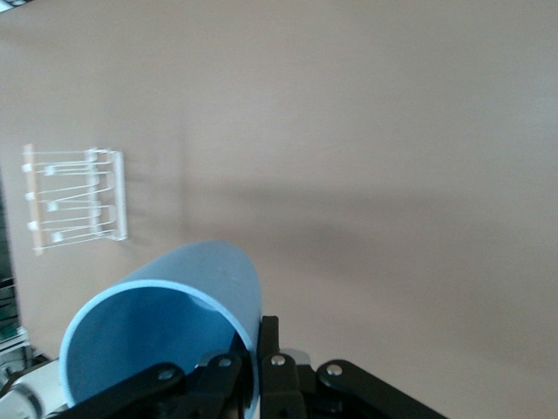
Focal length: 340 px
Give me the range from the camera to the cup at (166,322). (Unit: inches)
~8.0 inches
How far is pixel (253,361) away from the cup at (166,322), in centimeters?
~9.8 centimeters
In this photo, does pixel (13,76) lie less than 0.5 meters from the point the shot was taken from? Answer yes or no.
no
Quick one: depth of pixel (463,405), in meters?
~0.501 meters
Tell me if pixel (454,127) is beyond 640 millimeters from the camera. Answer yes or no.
no
